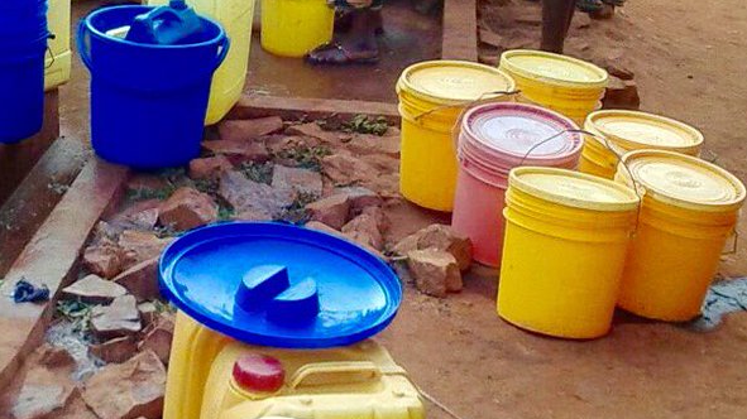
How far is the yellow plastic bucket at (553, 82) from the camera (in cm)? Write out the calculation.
Opposite edges: (500, 57), (602, 103)
Actual size ≈ 37.0 cm
Size in pixels = sqrt((602 - 500)^2 + (103 - 57)^2) = 112 px
Focal length ≈ 1250 px
Distance from the camera = focal length * actual size / size in pixels = 1250 * 37.0 / 112 = 412.9 cm
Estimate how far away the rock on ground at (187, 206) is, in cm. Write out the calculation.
Opposite edges: (158, 210), (218, 210)
Actual size ≈ 18.0 cm
Size in pixels = 218 - 158 = 60 px
Distance from the camera = focal length * actual size / size in pixels = 1250 * 18.0 / 60 = 375.0 cm
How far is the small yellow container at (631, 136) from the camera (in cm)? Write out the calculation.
Opposite edges: (584, 137), (703, 144)
Actual size ≈ 36.2 cm
Size in pixels = sqrt((703 - 584)^2 + (144 - 137)^2) = 119 px
Distance from the camera = focal length * actual size / size in pixels = 1250 * 36.2 / 119 = 380.3 cm
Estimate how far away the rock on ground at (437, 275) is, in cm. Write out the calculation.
Opposite edges: (407, 271), (461, 271)
Actual size ≈ 15.1 cm
Size in pixels = 461 - 407 = 54 px
Distance from the camera = focal length * actual size / size in pixels = 1250 * 15.1 / 54 = 349.5 cm
